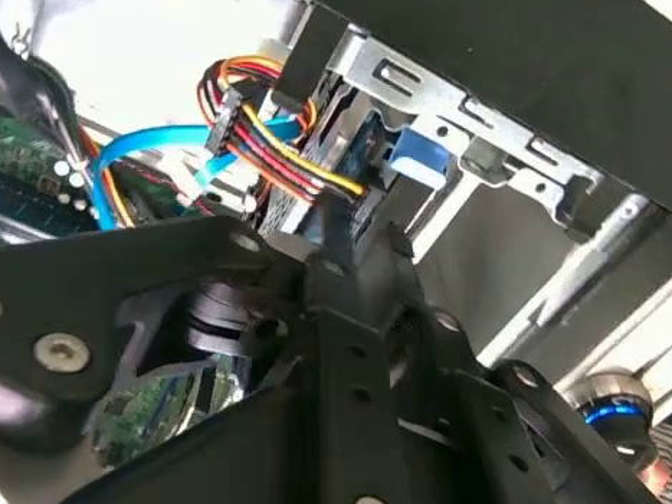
distance camera to the drive cage @ <436, 108>	0.148m
estimated depth of point <433, 48>	0.134m
point <318, 196> behind point <272, 274> (depth)	0.045m
